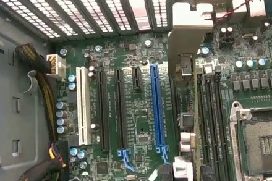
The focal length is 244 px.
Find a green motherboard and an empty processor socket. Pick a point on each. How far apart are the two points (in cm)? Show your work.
Green motherboard: pixel (136, 132), depth ≈ 27.0 cm
Empty processor socket: pixel (265, 144), depth ≈ 26.5 cm
Difference across the image ≈ 14.2 cm
Depth difference = 27.0 − 26.5 = 0.5 cm
Straight-line distance = √(difference across the image² + depth difference²) = √(14.2² + 0.5²) = 14.2 cm
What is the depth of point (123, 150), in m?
0.25
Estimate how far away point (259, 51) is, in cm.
28.0
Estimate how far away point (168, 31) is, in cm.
28.8
